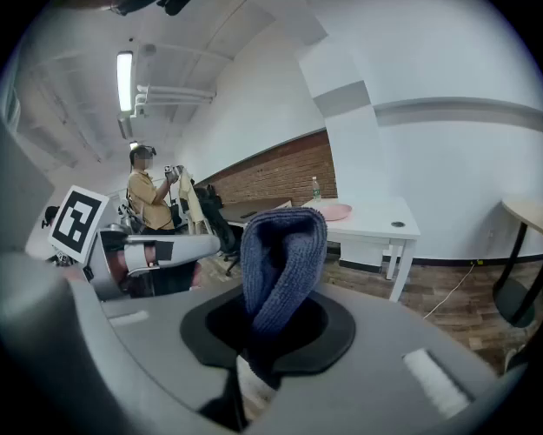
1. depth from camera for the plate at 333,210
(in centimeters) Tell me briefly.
84.2 cm or so.
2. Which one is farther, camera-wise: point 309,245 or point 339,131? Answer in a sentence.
Point 339,131 is the farther one.
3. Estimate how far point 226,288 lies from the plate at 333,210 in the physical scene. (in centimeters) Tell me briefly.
Just about 88.9 cm.
